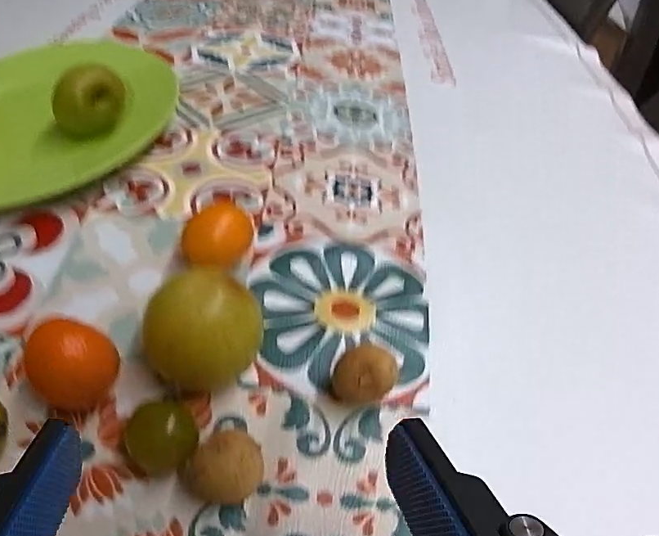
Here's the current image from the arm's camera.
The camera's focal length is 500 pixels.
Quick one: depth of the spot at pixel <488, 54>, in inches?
About 19.6 in.

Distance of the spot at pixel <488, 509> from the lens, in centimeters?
About 8.3 cm from the camera.

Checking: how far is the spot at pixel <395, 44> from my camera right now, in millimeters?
The spot at pixel <395, 44> sits about 468 mm away.

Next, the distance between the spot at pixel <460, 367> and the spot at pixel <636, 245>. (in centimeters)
The distance is about 19.8 cm.

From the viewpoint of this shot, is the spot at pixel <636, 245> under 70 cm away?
yes

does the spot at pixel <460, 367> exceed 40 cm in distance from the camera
no

